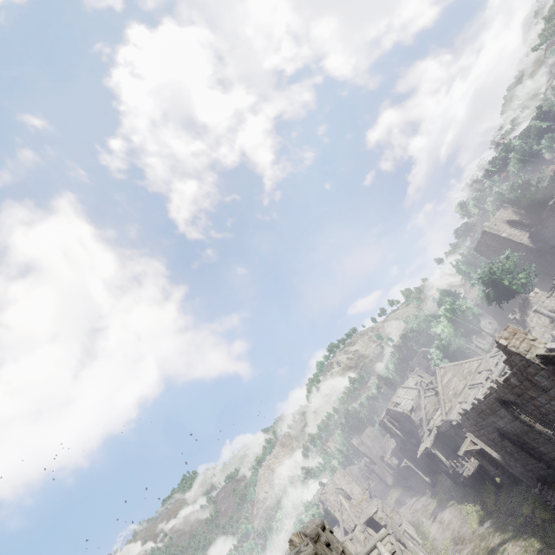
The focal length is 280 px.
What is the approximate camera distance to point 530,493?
58.9 feet

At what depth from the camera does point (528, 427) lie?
15.6 metres

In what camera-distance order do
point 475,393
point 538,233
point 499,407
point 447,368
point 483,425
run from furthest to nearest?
point 538,233 > point 447,368 > point 475,393 > point 483,425 > point 499,407

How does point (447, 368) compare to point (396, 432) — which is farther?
point (396, 432)

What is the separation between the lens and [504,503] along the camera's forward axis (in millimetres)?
20000

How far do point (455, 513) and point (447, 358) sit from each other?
774 inches

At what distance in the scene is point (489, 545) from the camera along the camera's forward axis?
18.0m

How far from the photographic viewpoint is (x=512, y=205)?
3966cm

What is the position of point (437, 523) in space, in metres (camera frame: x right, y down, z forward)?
(17.16, 26.37, 29.77)

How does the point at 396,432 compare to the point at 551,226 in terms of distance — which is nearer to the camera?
the point at 551,226

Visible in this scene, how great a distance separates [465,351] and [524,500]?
80.1 feet

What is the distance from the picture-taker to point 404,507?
47.2 m

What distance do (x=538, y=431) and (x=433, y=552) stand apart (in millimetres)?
20787

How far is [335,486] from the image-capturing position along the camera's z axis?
4862 centimetres

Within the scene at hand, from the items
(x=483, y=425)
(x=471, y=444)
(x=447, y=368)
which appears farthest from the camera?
(x=447, y=368)

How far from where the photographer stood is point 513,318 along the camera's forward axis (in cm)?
2794

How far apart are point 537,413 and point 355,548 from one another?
51.3ft

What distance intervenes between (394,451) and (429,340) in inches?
1164

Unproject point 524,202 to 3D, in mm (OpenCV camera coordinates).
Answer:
(33090, -10061, 37219)

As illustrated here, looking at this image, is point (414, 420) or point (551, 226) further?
point (414, 420)

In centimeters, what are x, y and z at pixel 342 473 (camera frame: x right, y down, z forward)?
(1158, 3519, 4972)

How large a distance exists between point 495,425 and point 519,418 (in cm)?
246

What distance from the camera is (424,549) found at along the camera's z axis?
29453 mm
